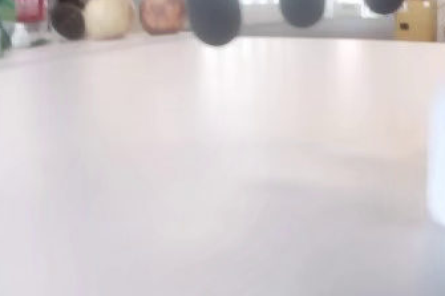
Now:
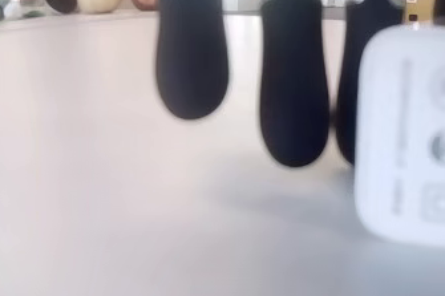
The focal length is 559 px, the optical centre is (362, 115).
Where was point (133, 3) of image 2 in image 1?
[143, 27]
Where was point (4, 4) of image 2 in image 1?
[11, 32]
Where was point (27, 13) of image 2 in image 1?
[35, 41]
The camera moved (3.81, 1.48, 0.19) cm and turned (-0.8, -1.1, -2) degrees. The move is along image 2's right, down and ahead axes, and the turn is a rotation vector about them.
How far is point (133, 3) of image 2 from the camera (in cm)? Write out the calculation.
In image 1: (143, 27)
Lens distortion: too large to triangulate
Depth by eye: about 75.9 cm
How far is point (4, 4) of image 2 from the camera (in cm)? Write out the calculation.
In image 1: (11, 32)
Lens distortion: too large to triangulate
Depth by eye: about 64.8 cm
